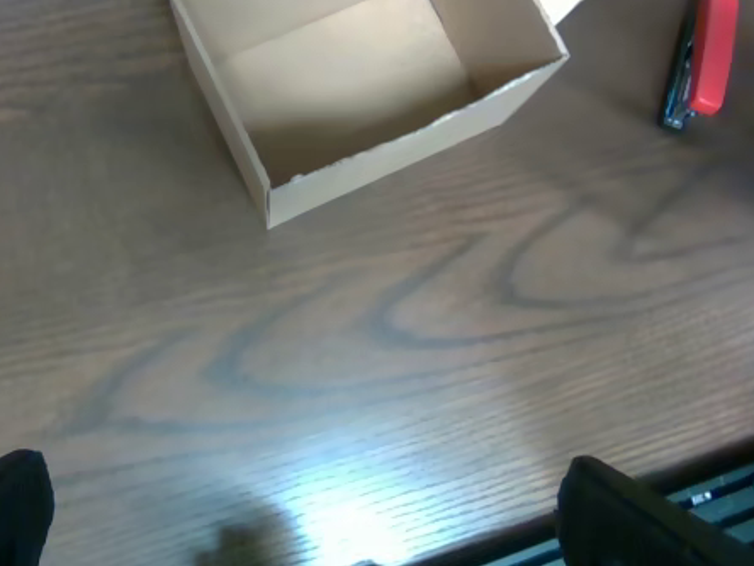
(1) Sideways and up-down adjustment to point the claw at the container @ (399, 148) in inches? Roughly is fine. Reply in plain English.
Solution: Lining up the fingers on the container @ (399, 148) means moving them 2 inches right and 0 inches up.
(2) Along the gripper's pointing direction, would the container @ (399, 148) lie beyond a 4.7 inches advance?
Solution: yes
